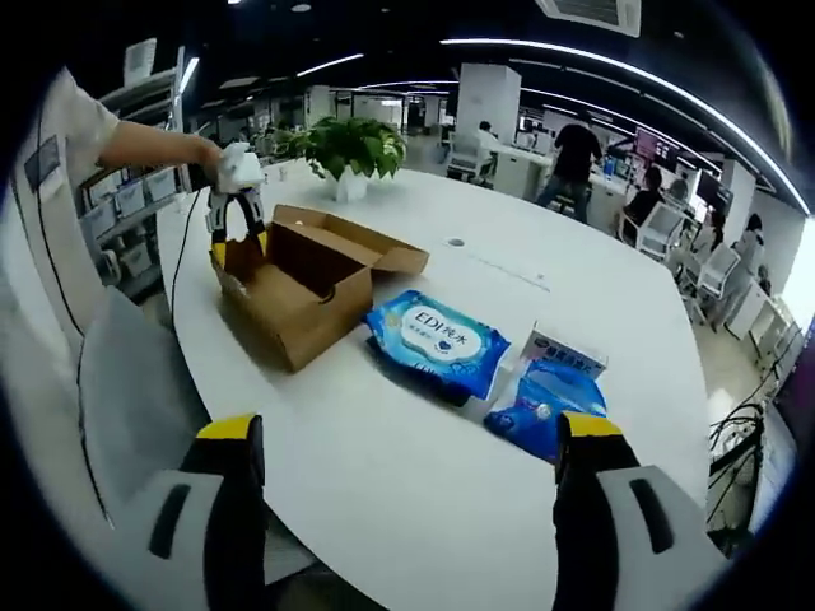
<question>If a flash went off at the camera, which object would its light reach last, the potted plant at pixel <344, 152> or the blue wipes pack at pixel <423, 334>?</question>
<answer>The potted plant.</answer>
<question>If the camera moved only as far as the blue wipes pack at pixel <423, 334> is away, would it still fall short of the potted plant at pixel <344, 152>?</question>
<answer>Yes.</answer>
